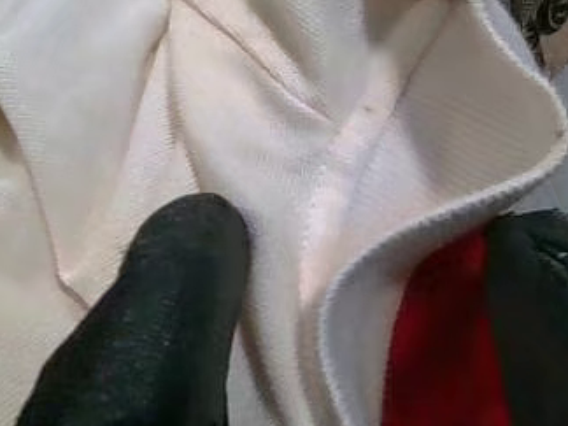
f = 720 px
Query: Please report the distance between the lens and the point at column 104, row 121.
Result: It's about 11.6 cm away.
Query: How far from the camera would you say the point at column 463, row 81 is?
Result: Roughly 10.8 cm.
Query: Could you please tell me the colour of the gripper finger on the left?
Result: The gripper finger on the left is black.
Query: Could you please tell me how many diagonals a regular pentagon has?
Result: A regular pentagon has five diagonals.
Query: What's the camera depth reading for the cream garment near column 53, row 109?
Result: About 11.1 cm from the camera.
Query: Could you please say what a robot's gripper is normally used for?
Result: Grasping and holding objects
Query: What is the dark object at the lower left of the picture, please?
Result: A gripper finger
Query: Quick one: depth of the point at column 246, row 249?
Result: That's 9.9 cm.
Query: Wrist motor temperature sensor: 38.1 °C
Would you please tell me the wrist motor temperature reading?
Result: The wrist motor temperature reads 38.1 °C.
